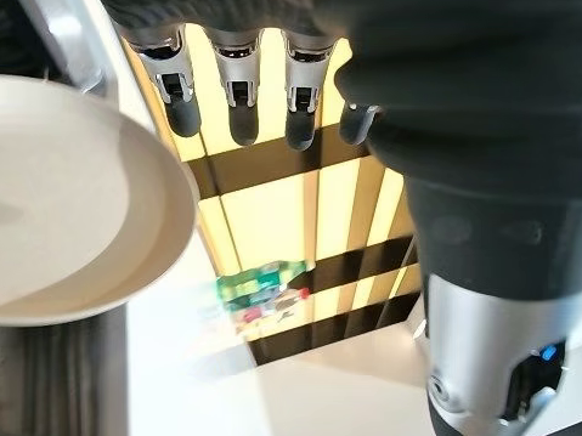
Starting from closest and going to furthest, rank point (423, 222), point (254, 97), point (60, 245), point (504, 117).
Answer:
point (504, 117), point (423, 222), point (254, 97), point (60, 245)

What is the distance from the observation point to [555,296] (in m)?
0.082

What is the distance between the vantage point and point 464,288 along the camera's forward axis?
9.0 centimetres

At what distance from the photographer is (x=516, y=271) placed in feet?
0.264

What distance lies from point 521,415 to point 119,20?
0.152 m

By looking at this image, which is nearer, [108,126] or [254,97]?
[254,97]

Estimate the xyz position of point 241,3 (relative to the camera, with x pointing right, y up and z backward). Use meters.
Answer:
(-0.011, 0.045, -0.080)

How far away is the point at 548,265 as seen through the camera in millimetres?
77

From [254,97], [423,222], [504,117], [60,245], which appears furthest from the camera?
[60,245]

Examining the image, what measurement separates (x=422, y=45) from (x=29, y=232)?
266 mm

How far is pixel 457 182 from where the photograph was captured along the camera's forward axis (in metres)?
0.072

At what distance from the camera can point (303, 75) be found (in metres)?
0.145

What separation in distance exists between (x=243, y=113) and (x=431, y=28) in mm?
124

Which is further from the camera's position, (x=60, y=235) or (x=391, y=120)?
(x=60, y=235)

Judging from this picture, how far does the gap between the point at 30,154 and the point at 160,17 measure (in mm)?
240

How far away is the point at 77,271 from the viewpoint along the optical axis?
0.774 feet

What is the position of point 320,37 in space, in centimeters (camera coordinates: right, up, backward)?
(0.8, 4.9, -10.5)

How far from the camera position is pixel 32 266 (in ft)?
0.734

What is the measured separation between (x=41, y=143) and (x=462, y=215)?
0.298 meters

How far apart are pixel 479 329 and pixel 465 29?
0.231 feet

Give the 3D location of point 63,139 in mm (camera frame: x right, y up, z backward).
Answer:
(-173, 60, -279)

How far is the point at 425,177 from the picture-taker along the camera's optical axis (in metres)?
0.074

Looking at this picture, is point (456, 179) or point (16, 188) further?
point (16, 188)
